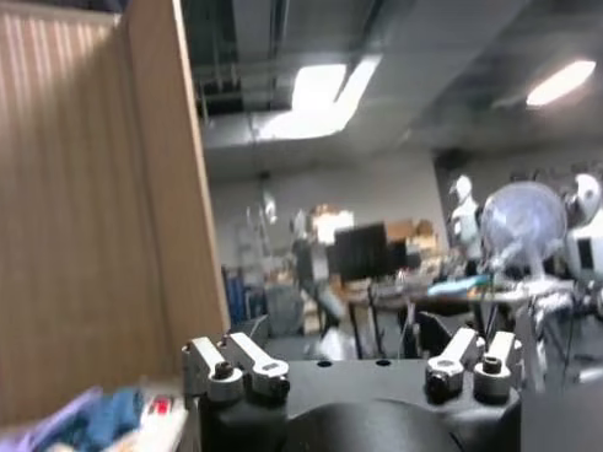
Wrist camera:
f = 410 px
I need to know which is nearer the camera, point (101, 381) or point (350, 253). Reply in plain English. point (101, 381)
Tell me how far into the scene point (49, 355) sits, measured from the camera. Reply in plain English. It's roughly 4.1 feet from the lens.
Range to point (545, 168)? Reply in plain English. Its depth is about 21.6 feet.
